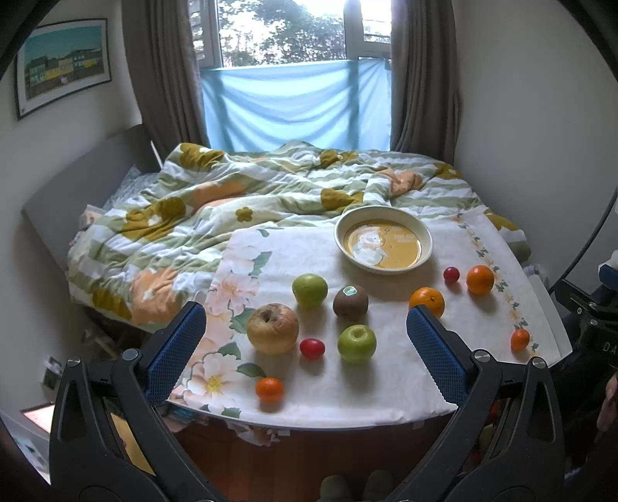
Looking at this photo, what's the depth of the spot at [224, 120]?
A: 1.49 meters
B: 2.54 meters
A: 1.49 meters
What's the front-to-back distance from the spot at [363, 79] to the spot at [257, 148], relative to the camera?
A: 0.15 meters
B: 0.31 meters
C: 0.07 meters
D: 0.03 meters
B: 0.31 meters
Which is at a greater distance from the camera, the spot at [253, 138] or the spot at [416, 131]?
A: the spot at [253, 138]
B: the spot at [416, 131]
A: the spot at [253, 138]
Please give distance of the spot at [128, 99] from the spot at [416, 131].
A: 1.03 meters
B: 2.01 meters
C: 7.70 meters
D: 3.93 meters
B: 2.01 meters
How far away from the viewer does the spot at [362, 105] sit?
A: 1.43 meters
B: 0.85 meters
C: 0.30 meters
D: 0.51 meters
A: 1.43 meters
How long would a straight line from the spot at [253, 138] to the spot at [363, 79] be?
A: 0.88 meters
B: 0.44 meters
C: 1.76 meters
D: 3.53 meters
A: 0.88 meters
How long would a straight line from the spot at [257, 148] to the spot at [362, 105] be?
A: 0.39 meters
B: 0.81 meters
B: 0.81 meters
